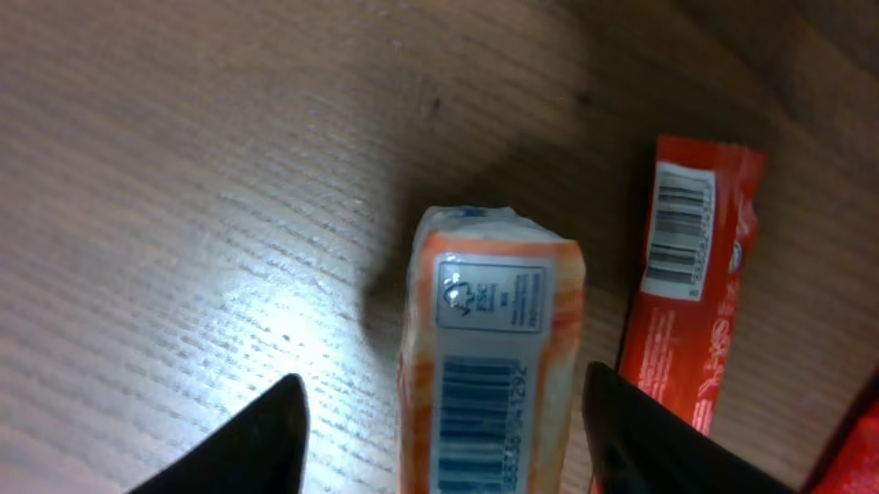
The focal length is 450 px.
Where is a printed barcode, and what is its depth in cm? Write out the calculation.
Pixel: (681, 221)
Opposite edges: (672, 296), (688, 170)
Span in the image = √((688 - 672)² + (296 - 170)²) = 127 px
Actual span ≈ 3.2 cm
Distance from the camera = focal length · actual span / span in the image = 450 · 3.2 / 127 = 11.3 cm
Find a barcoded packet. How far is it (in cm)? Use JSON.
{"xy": [496, 269], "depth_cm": 7.2}
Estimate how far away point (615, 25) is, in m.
0.112
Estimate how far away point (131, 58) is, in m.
0.111
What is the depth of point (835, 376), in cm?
12.7
